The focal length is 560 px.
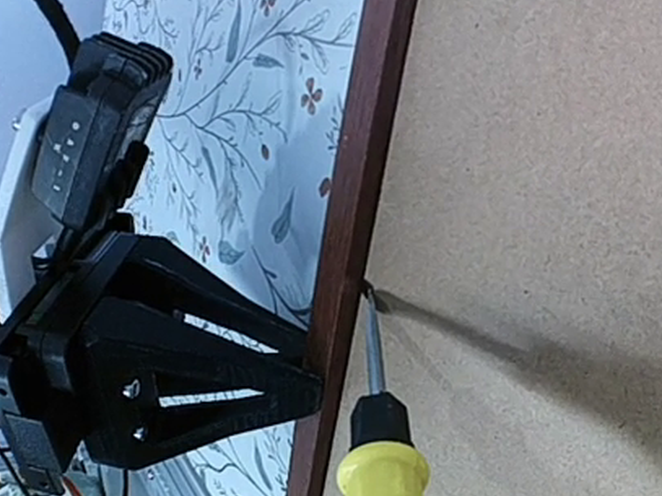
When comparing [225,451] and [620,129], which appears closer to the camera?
[620,129]

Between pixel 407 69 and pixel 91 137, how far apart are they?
88 mm

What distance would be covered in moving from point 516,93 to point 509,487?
97 mm

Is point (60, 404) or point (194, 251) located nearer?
point (60, 404)

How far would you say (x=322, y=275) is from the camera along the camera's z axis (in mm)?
181

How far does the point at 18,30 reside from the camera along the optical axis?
560mm

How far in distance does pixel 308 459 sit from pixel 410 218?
0.11 metres

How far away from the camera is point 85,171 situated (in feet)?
0.47

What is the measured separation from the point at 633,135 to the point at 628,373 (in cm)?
4.8

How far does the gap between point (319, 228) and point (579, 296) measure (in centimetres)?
11.4

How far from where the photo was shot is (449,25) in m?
0.14

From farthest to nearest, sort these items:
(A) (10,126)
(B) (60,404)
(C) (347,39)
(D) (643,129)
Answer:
(A) (10,126), (C) (347,39), (B) (60,404), (D) (643,129)

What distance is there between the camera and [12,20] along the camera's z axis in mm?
552

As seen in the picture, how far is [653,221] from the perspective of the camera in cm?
9.4

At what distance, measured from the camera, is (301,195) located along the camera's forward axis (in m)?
0.22

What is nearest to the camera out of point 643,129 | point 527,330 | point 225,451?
point 643,129

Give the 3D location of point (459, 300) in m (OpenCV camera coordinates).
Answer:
(0.033, 0.013, 0.139)

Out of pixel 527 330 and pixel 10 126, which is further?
pixel 10 126

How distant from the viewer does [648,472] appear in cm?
9.6

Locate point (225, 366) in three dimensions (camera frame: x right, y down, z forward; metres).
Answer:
(-0.034, 0.038, 0.173)

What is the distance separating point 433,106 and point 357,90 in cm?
2.7

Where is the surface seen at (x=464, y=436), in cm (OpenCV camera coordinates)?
(3.5, 5.1, 14.0)

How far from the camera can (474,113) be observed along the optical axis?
131mm
